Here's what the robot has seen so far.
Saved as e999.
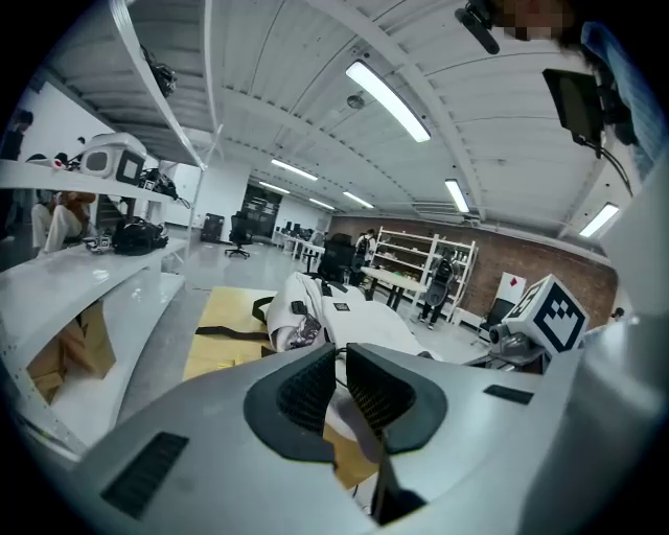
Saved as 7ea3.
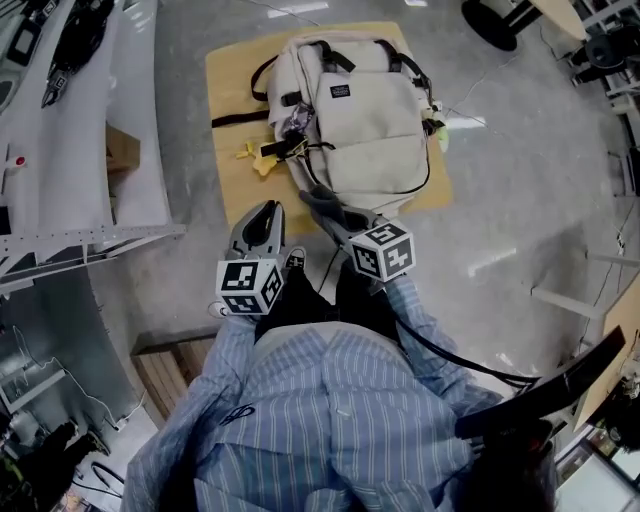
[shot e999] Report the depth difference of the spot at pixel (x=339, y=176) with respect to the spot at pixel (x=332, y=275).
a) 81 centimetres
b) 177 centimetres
b
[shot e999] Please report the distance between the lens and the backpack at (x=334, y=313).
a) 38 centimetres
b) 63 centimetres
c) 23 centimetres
a
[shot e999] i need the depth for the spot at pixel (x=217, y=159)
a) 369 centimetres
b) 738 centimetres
a
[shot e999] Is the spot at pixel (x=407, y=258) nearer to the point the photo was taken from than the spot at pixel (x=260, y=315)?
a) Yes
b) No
b
